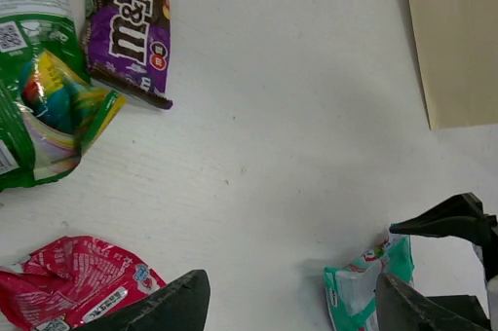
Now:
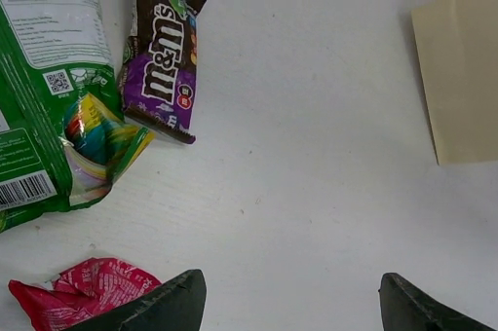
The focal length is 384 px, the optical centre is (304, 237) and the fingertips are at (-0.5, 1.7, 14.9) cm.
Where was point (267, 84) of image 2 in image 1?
[249, 42]
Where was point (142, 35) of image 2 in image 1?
out of view
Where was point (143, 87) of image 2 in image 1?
[110, 44]
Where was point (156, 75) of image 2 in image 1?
[124, 31]
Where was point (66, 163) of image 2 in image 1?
[26, 131]
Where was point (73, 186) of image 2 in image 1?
[37, 158]
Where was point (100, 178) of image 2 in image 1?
[67, 149]
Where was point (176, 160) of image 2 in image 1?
[152, 127]
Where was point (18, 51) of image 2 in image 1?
out of view
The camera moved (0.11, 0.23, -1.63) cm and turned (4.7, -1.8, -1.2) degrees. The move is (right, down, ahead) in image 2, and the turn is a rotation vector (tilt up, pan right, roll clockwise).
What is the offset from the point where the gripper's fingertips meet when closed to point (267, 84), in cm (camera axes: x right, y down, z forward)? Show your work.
Match in image 1: (249, 42)
Lens distortion: small
With the camera's turn undone = (249, 42) rotated by (-4.7, 1.8, 1.2) degrees = (267, 80)
Disparity in y = 80 - 84 = -4 px, too small to triangulate
Depth by eye ≈ 36.2 cm
Right of the camera = (x - centre x) * depth / focal length = (267 - 304) * 36.2 / 384 = -3.5 cm
Down from the camera = (y - centre y) * depth / focal length = (84 - 237) * 36.2 / 384 = -14.4 cm
Offset = (right, down, depth) - fingertips = (-3.5, -14.4, 36.2) - (-0.5, 1.7, 14.9) = (-3.0, -16.1, 21.3) cm
Between the fingers? no
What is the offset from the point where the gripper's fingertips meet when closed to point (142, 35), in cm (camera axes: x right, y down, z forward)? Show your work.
Match in image 1: out of view, so can't triangulate
Depth by eye ≈ 26.9 cm
Right of the camera ≈ -11.5 cm
Down from the camera ≈ -14.4 cm
Offset = (right, down, depth) - fingertips = (-11.5, -14.4, 26.9) - (-0.5, 1.7, 14.9) = (-11.0, -16.1, 12.0) cm
Between the fingers? no
